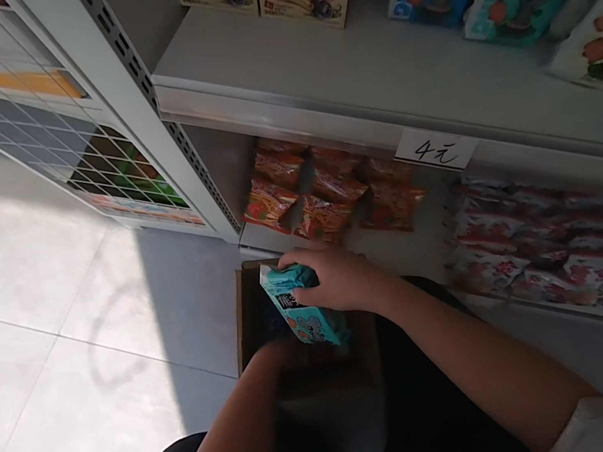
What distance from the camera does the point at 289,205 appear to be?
0.73 m

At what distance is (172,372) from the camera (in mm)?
790

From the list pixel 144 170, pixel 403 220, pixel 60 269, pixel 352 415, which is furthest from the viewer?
pixel 60 269

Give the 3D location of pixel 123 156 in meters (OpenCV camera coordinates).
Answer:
(-0.311, -0.122, 0.502)

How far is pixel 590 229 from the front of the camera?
70.7cm

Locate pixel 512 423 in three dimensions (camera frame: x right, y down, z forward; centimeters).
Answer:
(23.2, 21.8, 31.7)

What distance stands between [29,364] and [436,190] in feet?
4.09

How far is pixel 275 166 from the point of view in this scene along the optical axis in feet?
2.51

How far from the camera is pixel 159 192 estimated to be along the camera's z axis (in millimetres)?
629

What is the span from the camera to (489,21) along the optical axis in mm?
319

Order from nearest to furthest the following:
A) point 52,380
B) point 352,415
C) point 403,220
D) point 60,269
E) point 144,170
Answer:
1. point 144,170
2. point 352,415
3. point 403,220
4. point 52,380
5. point 60,269

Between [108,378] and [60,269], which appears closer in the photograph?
[108,378]

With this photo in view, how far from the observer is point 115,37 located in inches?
11.40

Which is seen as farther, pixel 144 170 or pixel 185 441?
pixel 144 170

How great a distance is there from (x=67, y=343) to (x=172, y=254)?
1.227 feet

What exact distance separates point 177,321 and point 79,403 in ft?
1.06

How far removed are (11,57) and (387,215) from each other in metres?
0.71

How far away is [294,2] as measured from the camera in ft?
1.11

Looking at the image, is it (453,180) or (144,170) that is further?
(453,180)

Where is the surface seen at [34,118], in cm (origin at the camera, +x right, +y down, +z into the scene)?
(-40.6, -16.3, 43.7)

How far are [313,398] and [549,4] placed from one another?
749 millimetres

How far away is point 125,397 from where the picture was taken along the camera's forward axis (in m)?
0.77

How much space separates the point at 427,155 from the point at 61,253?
3.606 ft
